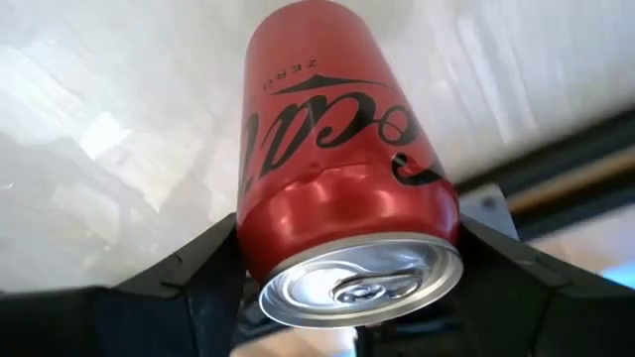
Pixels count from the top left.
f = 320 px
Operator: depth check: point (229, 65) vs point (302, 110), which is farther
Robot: point (229, 65)
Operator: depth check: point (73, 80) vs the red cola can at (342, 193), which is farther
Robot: point (73, 80)
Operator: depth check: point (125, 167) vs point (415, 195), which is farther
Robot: point (125, 167)
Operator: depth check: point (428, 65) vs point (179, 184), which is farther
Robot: point (179, 184)
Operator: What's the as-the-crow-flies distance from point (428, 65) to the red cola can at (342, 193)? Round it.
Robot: around 15 centimetres
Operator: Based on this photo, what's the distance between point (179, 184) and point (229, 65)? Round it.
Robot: around 10 centimetres
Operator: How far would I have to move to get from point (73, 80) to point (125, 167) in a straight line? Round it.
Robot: around 6 centimetres
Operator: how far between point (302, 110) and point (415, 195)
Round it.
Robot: around 4 centimetres
